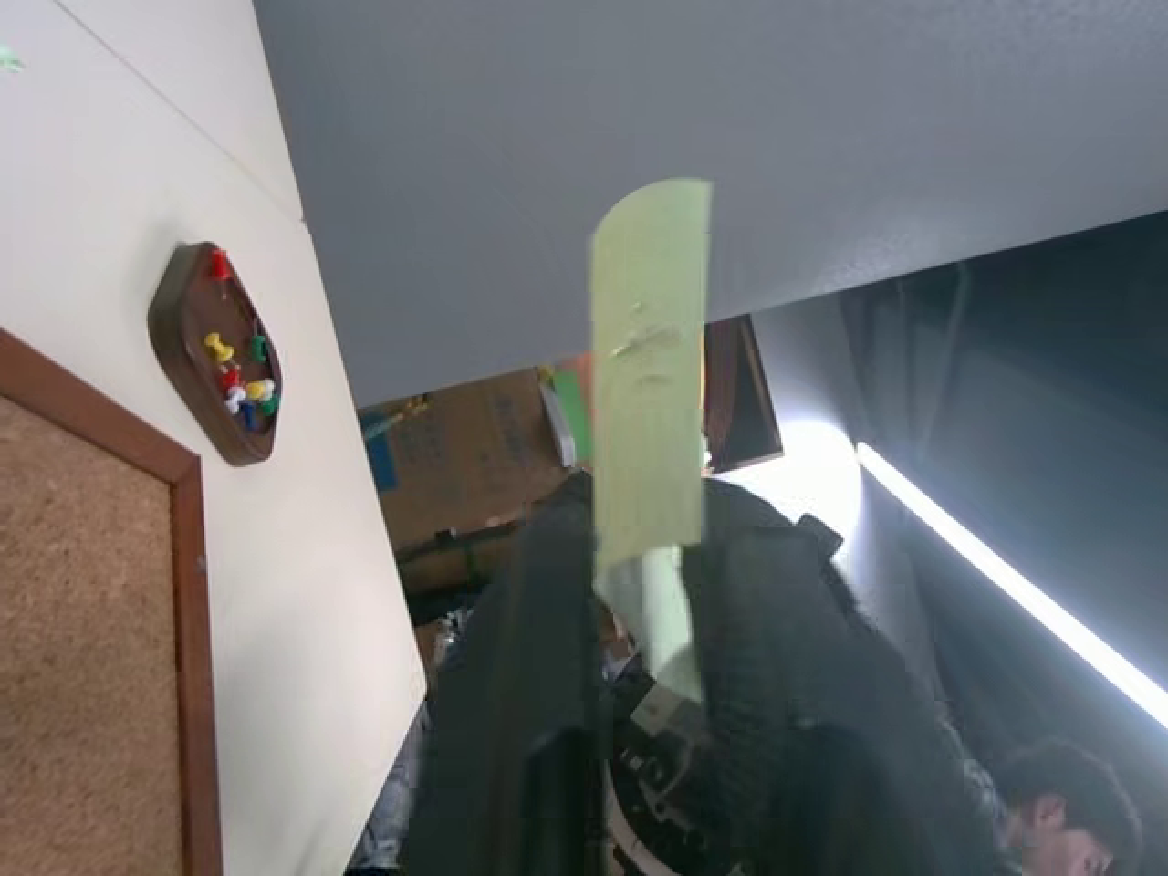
Can I get the width of the green note? Answer: roughly 1.3 centimeters
depth of the green note Answer: roughly 7.8 centimeters
